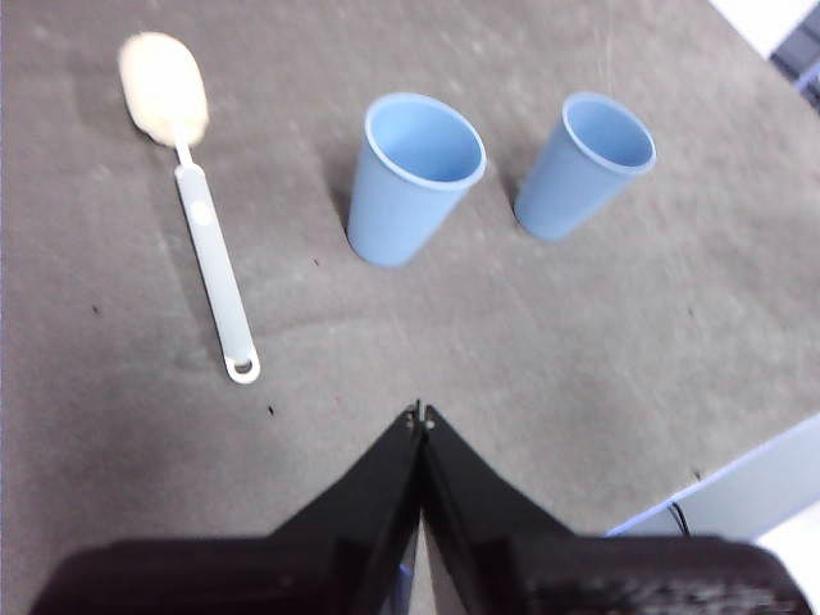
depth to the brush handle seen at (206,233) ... 39 cm
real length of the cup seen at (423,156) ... 12 cm
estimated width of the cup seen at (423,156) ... 8 cm
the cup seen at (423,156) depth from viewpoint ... 43 cm
